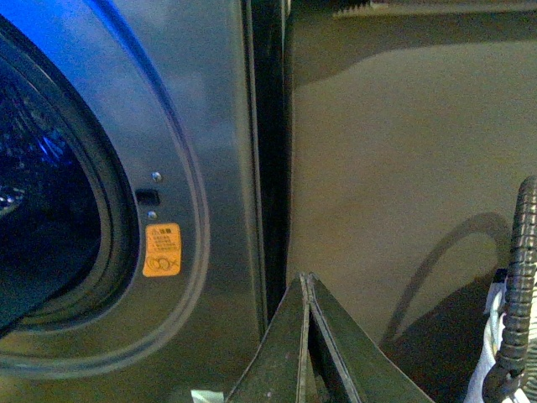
[request] Where in the image can you see a tan panel? Not visible? Then just say unknown.
[reply] [403, 168]
[request] Locate the washing machine and estimate the distance from the camera (cm). Not visible? Then just say unknown.
[reply] [218, 168], 25.2 cm
[request] Locate a corrugated hose and estimate the distance from the camera (cm). Not visible? Then just say unknown.
[reply] [520, 269], 17.1 cm
